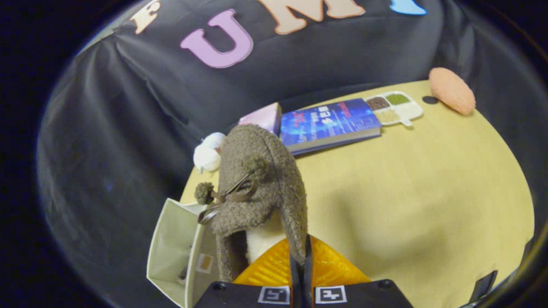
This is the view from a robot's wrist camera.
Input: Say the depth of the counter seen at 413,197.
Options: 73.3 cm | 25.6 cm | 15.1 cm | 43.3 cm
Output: 25.6 cm
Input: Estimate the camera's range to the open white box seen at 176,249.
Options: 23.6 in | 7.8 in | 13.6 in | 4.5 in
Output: 13.6 in
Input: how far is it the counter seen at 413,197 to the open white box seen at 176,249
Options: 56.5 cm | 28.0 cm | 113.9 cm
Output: 56.5 cm
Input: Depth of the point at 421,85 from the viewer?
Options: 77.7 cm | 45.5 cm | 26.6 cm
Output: 45.5 cm
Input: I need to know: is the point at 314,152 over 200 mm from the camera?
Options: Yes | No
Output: Yes
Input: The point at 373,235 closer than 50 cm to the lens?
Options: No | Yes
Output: Yes
